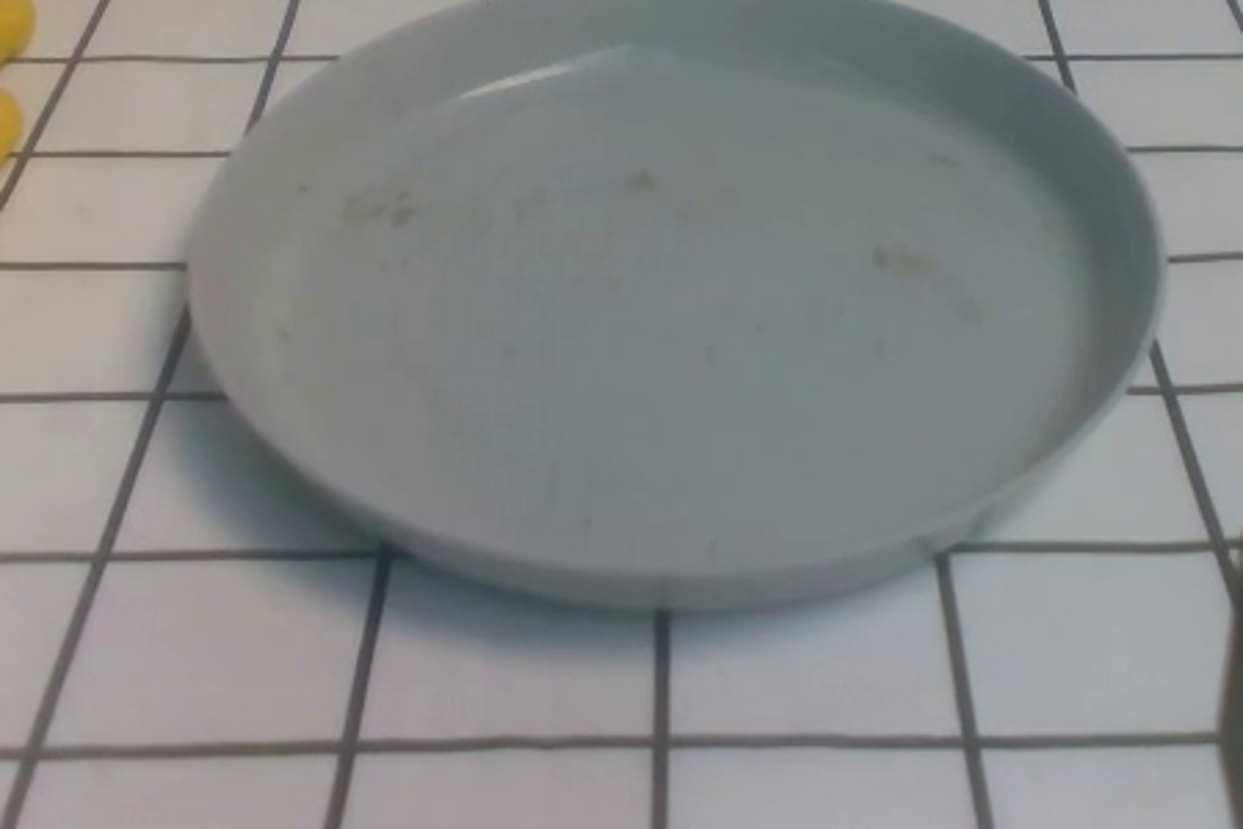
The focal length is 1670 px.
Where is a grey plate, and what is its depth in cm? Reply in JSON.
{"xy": [686, 269], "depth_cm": 35.8}
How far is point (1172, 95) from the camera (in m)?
0.42
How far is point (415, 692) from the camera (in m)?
0.28
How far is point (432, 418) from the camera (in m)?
0.32
